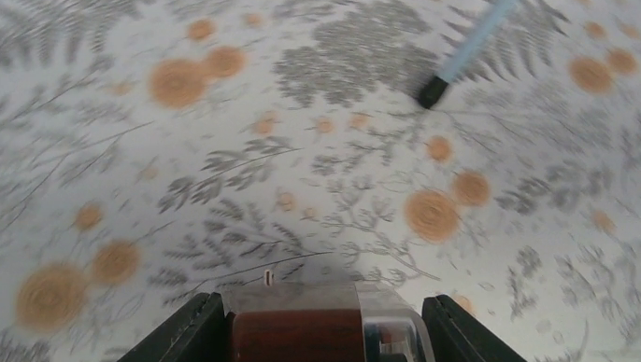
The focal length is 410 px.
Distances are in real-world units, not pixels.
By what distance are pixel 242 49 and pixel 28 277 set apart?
223 millimetres

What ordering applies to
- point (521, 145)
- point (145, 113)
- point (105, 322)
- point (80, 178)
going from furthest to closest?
point (521, 145), point (145, 113), point (80, 178), point (105, 322)

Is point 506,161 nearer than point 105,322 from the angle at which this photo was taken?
No

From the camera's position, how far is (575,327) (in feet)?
0.920

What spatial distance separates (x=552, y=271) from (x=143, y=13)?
383 mm

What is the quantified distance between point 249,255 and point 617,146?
316 millimetres

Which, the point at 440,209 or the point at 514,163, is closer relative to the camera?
the point at 440,209

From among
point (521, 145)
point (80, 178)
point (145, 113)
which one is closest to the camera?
point (80, 178)

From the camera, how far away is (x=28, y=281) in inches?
9.95

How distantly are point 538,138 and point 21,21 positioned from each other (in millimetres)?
436

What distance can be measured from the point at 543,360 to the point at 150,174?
29.6cm

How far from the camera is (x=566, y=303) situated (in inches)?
11.25

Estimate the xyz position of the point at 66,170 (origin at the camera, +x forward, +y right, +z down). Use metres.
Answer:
(0.281, -0.179, -0.008)

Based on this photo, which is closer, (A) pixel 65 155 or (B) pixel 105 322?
(B) pixel 105 322

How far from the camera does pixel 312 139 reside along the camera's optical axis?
1.018 ft

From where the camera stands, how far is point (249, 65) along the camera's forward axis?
329 mm

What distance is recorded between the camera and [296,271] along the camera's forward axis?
0.274 metres

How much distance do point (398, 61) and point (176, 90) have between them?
18.6 cm

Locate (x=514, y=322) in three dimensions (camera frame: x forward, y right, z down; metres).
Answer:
(0.277, 0.132, 0.096)

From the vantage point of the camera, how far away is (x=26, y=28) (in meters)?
0.319

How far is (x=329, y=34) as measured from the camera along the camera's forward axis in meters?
0.350

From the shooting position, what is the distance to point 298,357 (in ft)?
0.267

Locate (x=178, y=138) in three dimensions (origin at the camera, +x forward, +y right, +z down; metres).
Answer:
(0.299, -0.105, -0.032)
